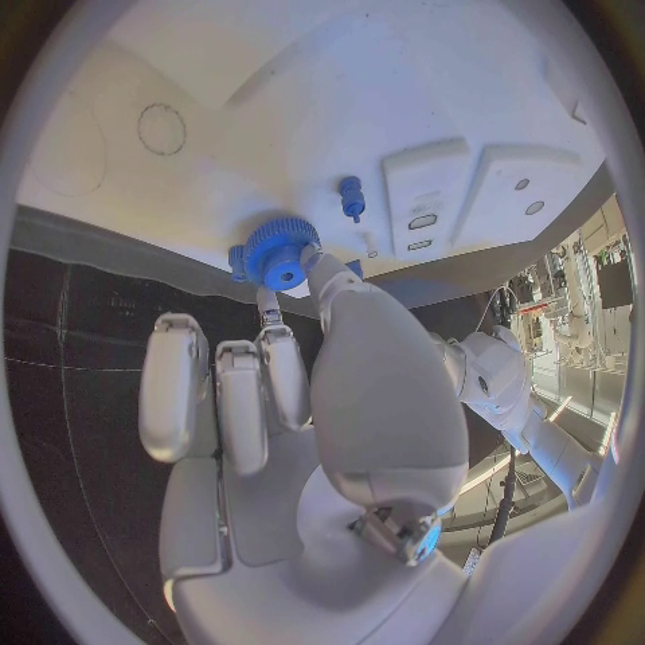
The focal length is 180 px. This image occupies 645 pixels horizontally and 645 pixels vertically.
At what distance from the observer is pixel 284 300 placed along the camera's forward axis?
0.298 m

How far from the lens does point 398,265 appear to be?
222 mm

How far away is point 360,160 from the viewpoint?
82mm

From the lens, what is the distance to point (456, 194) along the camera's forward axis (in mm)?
91

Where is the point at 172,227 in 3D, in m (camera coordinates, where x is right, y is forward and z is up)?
(-0.102, 0.097, 0.054)

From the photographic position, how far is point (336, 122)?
0.202 ft

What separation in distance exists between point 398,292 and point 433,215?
0.242 meters

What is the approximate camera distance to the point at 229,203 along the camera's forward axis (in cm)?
9.6

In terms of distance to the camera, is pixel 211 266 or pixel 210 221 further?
pixel 211 266

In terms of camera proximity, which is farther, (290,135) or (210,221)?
(210,221)

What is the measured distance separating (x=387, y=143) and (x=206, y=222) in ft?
0.390

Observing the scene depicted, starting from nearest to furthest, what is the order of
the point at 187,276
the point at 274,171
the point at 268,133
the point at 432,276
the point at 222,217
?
1. the point at 268,133
2. the point at 274,171
3. the point at 222,217
4. the point at 187,276
5. the point at 432,276

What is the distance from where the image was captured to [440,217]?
0.114m

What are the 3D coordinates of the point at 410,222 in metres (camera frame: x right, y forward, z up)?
(0.073, 0.122, 0.062)

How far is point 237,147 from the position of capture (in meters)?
0.064

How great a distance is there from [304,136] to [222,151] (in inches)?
1.54

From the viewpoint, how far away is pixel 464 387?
0.591ft

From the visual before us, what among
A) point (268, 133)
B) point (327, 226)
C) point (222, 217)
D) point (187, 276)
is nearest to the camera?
point (268, 133)

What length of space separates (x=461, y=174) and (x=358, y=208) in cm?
6.9

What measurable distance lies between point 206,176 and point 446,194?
5.81 inches

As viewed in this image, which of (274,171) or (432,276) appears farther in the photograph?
(432,276)

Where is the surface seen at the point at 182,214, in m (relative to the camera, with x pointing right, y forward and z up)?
(-0.088, 0.090, 0.056)

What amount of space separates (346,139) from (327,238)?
8.4 centimetres
